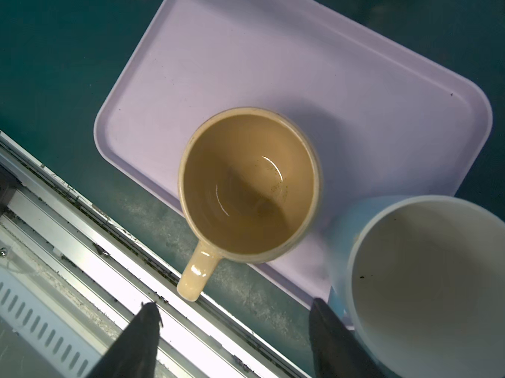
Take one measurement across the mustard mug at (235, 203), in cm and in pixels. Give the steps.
Real span: about 8.2 cm
Edges: (181, 203), (318, 205)
Span in pixels = sqrt((318 - 181)^2 + (205 - 203)^2) = 137 px
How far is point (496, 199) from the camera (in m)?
0.211
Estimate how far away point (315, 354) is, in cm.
8.8
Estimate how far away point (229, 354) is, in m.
0.230
